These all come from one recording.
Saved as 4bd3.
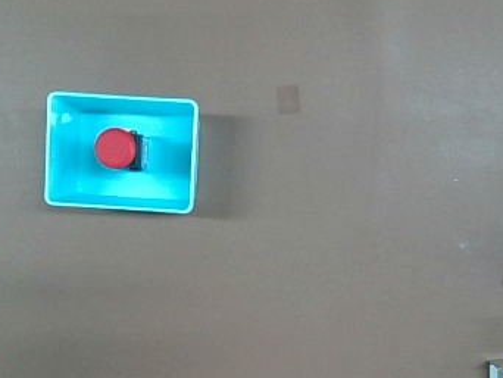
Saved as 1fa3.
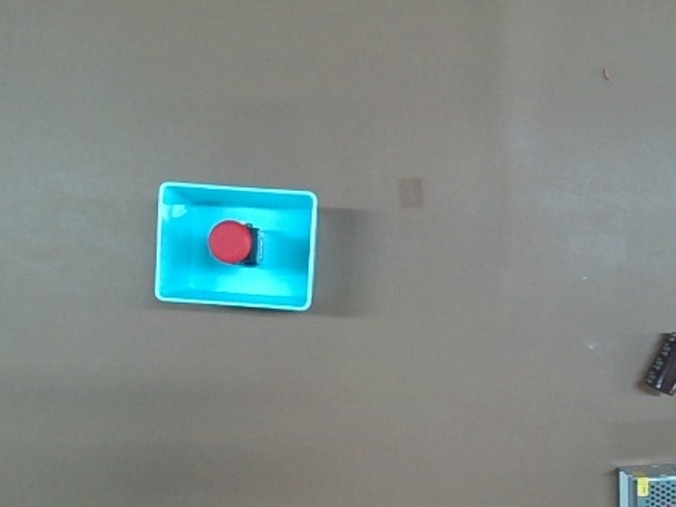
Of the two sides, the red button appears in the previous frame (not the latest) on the left.
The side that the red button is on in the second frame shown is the left.
